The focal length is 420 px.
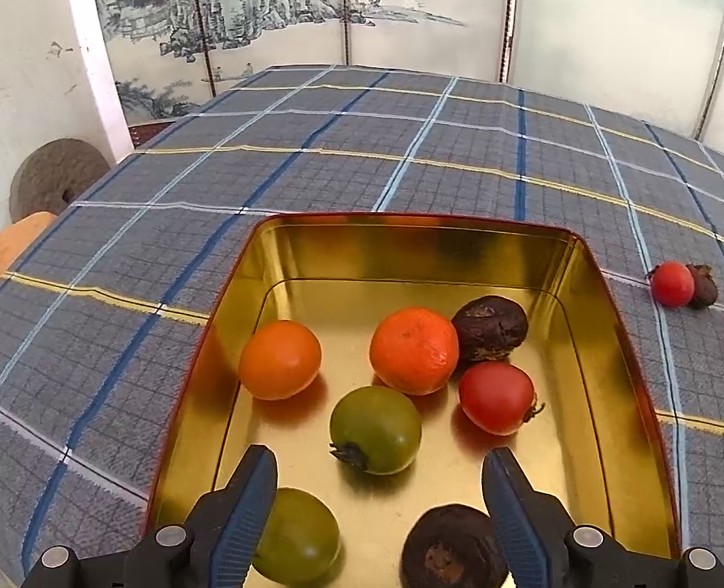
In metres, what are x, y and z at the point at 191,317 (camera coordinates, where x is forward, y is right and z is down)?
(0.235, -0.102, 0.012)

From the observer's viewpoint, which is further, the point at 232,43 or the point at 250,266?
the point at 232,43

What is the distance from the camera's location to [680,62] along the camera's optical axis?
615 millimetres

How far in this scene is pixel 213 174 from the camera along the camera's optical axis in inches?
14.33

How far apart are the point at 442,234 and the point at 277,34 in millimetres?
1193

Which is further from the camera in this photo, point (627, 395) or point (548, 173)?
point (548, 173)

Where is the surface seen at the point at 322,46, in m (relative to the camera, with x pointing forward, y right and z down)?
(1.076, -0.120, -0.735)

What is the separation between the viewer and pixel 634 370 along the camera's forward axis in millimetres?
140

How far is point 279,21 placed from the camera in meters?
1.046

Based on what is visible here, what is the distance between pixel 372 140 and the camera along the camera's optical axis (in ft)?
1.292

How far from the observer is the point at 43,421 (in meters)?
0.183

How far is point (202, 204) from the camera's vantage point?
326 mm

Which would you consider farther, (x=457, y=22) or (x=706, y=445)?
(x=457, y=22)

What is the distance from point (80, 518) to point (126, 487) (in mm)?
32

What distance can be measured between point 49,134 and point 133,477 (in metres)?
1.649

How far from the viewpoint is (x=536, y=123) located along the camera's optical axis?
445mm

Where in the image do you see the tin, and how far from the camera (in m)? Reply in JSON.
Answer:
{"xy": [613, 319], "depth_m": 0.162}

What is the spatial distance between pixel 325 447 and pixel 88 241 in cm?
28.5
